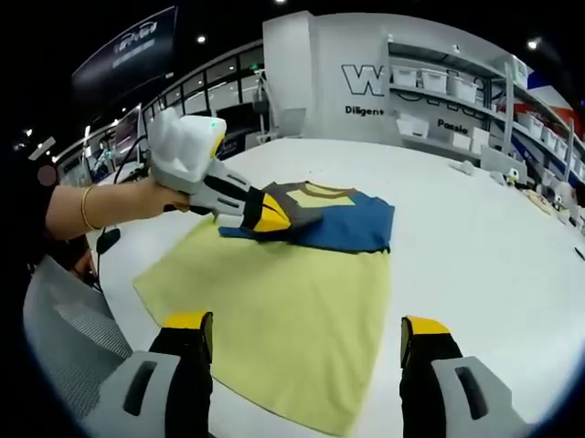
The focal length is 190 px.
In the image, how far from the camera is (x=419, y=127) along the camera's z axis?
5.598 feet

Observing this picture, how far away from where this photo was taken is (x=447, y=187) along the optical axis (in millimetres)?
467

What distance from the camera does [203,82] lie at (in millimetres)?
2935

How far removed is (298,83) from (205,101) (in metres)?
2.65

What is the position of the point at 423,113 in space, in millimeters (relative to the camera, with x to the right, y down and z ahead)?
(1573, -1510, 1827)

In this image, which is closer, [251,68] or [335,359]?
[335,359]

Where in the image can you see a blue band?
[352,229]

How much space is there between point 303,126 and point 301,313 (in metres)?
2.28

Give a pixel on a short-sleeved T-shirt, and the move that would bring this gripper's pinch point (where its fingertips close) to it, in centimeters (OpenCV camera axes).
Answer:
[292,292], offset (-2.4, 2.2, 9.6)

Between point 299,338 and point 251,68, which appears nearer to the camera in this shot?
point 299,338

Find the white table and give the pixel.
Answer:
(475, 238)

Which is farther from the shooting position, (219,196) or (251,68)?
(251,68)

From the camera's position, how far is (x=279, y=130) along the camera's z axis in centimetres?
228.1

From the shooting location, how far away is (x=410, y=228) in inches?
12.35

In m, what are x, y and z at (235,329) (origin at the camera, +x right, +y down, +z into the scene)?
(-0.075, 0.112, 0.182)

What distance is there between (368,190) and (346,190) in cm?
5.9

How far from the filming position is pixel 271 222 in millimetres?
231

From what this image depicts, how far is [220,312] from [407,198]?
43.9 cm

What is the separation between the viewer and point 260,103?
7.146ft

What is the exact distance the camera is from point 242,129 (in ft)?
7.69
